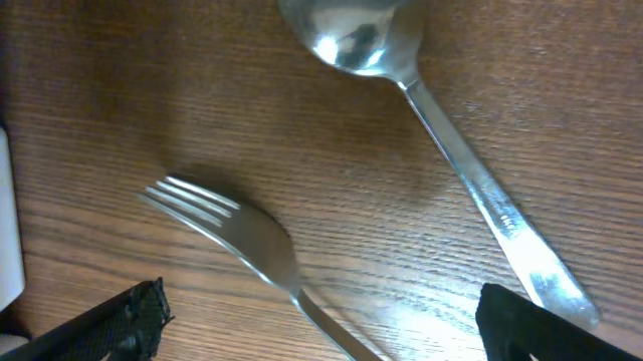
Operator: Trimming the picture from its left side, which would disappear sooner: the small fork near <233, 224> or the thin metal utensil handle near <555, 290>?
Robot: the small fork
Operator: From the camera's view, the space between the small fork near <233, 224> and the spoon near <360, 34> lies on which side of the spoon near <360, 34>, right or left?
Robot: left
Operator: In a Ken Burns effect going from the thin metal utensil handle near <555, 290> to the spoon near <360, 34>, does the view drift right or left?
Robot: left
